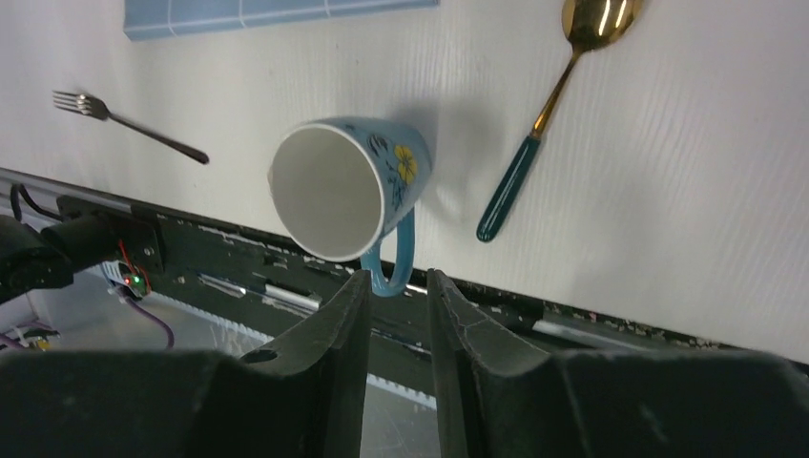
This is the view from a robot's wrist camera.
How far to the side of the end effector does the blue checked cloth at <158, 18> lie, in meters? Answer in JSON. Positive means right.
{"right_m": -0.220}
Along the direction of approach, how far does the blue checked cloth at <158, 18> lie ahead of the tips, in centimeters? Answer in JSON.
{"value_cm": 30.3}
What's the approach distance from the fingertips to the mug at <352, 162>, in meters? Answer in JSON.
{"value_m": 0.141}
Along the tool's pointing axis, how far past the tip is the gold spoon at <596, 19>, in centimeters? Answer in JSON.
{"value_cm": 15.2}
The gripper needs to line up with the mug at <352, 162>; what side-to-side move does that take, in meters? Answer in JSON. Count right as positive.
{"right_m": -0.034}
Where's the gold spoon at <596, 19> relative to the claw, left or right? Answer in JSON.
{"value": "right"}
